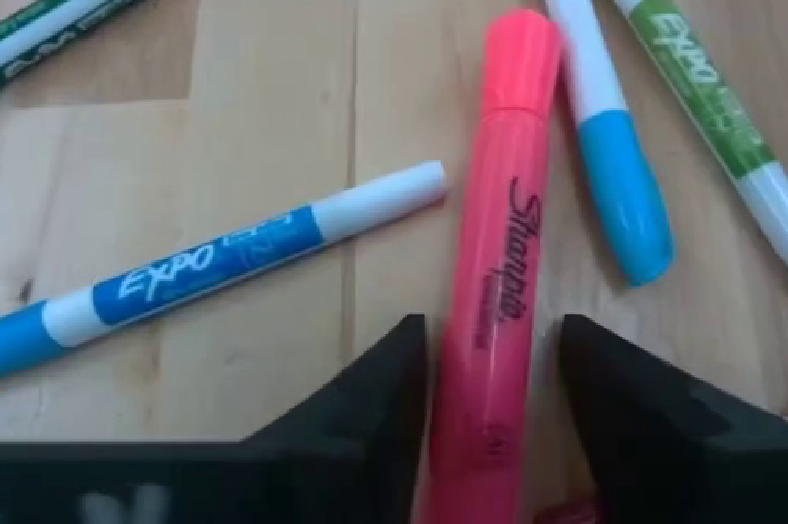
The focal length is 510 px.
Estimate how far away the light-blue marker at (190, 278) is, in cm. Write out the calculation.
Actual span ≈ 1.0 cm
Edges: (180, 253), (198, 297)
Span in the image = √((198 − 180)² + (297 − 253)²) = 48 px
Depth = focal length × actual span / span in the image = 510 × 1.0 / 48 = 10.6 cm
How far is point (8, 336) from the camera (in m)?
0.104
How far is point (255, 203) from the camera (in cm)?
12.1
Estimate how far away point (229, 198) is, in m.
0.121
